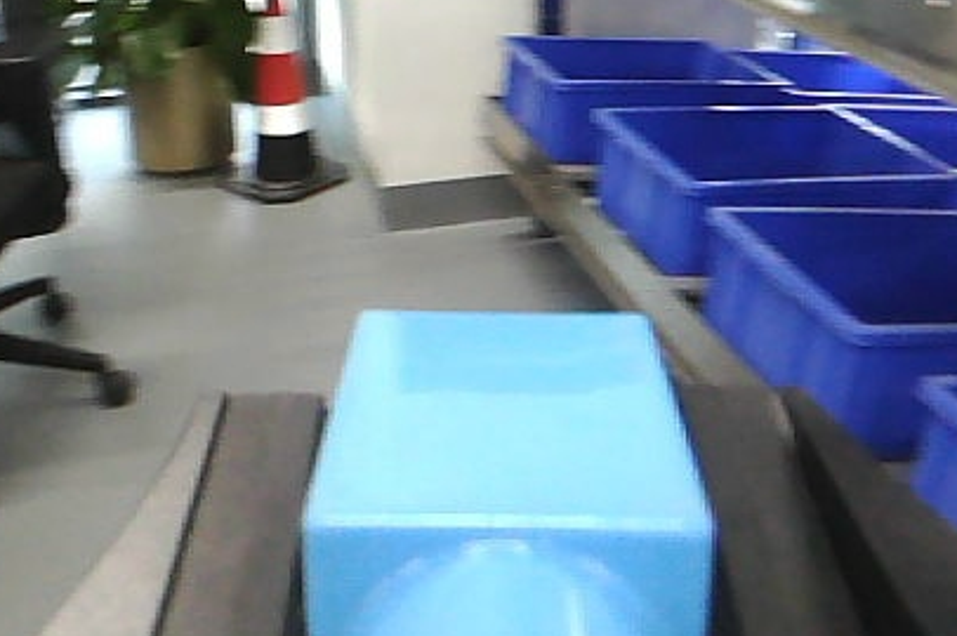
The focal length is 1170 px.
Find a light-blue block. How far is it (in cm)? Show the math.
Location: (507, 545)
Edges: (305, 537), (713, 537)
Span in the image = 713 - 305 = 408 px
Actual span ≈ 3.0 cm
Depth = focal length * actual span / span in the image = 1170 * 3.0 / 408 = 8.6 cm
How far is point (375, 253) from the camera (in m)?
2.711
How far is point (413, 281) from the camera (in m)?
2.580
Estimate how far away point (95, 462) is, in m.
2.002
